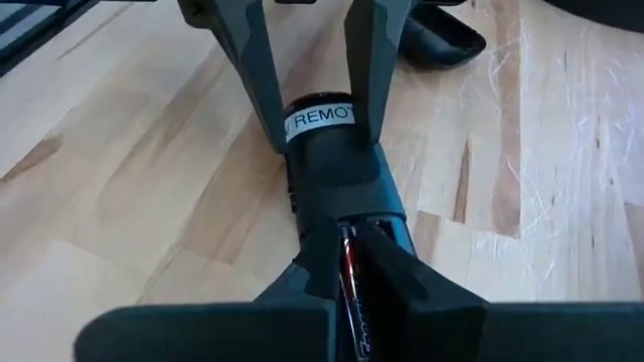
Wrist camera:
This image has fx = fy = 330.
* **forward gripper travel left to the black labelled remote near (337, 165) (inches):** 0.7
